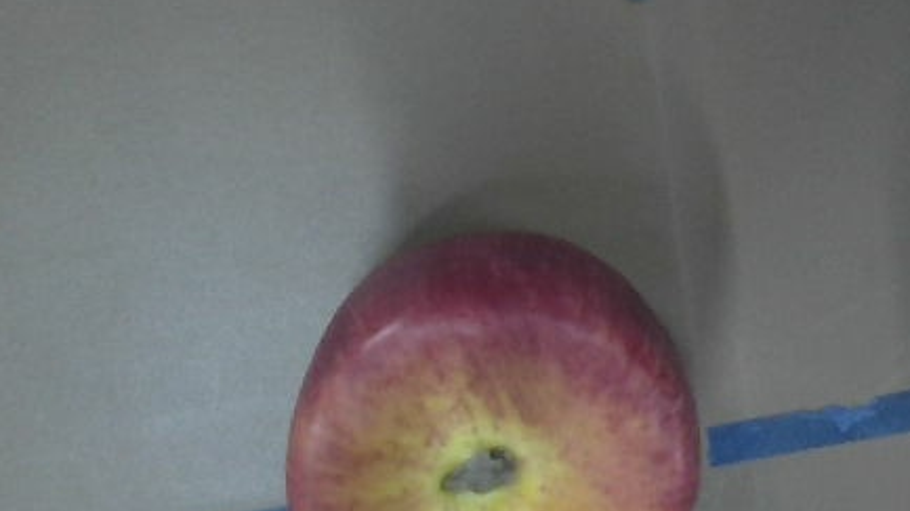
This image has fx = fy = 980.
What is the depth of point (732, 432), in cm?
22.1
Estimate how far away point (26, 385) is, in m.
0.212
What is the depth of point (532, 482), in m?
0.155
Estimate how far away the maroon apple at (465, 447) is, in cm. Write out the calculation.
Real span ≈ 6.6 cm
Endpoints: (291, 447), (698, 447)
Span in the image = 698 − 291 = 407 px
Distance from the camera = focal length × real span ÷ span in the image = 980 × 6.6 ÷ 407 = 15.9 cm
